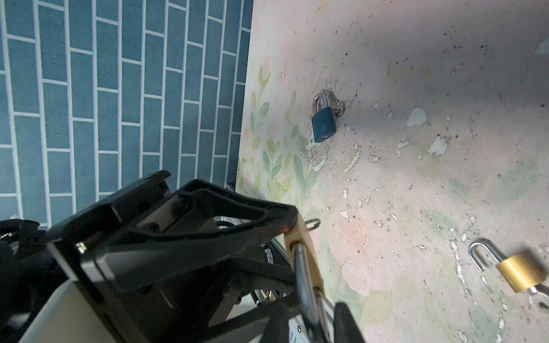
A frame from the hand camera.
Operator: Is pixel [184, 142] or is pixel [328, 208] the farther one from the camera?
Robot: pixel [184, 142]
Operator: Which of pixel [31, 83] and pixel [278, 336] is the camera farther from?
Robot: pixel [31, 83]
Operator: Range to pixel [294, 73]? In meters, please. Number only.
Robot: 0.438
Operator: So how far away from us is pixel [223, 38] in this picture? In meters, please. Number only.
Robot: 0.657
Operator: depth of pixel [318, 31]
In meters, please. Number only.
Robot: 0.377
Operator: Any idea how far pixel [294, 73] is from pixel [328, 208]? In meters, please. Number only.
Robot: 0.224
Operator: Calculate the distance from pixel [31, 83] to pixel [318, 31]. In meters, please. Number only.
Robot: 0.540
